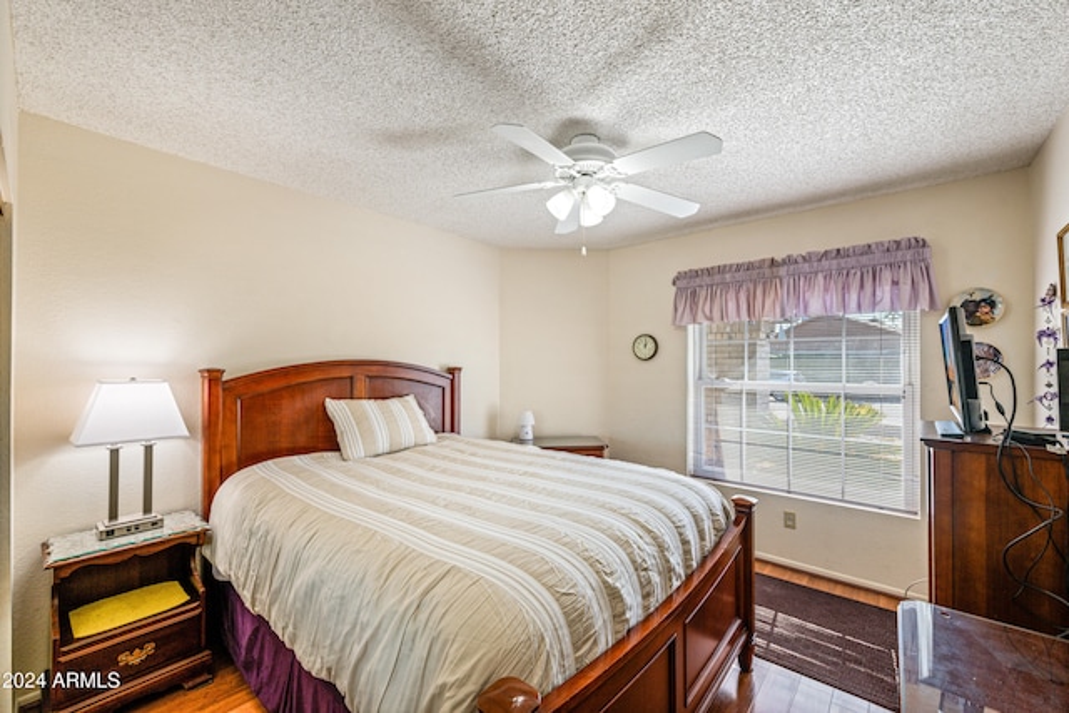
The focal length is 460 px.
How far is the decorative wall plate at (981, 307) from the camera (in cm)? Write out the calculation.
Opposite edges: (951, 304), (1005, 304)
Physical size ≈ 30.9 cm
Size in the image = 1005 − 951 = 54 px
Distance = focal length × physical size ÷ size in the image = 460 × 30.9 ÷ 54 = 263.2 cm
